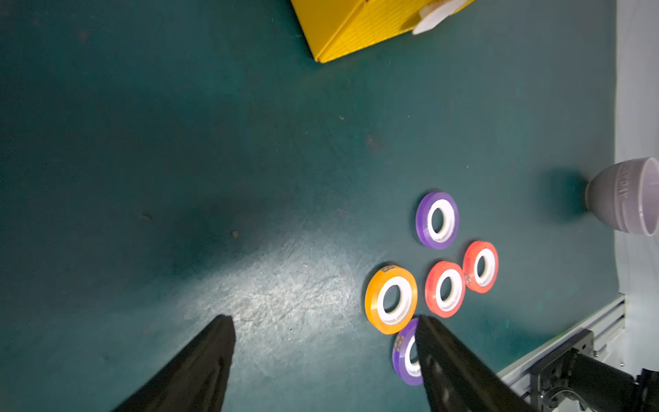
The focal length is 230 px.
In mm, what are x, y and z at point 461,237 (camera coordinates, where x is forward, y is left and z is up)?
(248, -144, -38)

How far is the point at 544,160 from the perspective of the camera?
0.328 meters

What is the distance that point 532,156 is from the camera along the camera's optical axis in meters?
0.312

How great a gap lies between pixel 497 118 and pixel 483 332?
0.238m

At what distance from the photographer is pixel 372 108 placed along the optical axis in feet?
0.628

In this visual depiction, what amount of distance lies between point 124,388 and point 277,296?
8.9cm

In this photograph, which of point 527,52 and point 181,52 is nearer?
point 181,52

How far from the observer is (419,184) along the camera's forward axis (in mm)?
218

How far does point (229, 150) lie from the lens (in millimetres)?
144

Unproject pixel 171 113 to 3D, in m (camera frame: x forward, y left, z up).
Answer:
(0.130, 0.089, 0.046)

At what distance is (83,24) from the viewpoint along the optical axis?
113 millimetres

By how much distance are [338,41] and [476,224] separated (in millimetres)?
231

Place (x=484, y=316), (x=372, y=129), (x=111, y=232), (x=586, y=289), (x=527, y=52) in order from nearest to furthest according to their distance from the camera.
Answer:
(x=111, y=232) < (x=372, y=129) < (x=484, y=316) < (x=527, y=52) < (x=586, y=289)

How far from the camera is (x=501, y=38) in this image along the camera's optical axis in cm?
27.1

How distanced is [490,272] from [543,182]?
0.169 m

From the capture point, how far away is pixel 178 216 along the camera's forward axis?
13.3 cm

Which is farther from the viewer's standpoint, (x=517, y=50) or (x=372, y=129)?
(x=517, y=50)
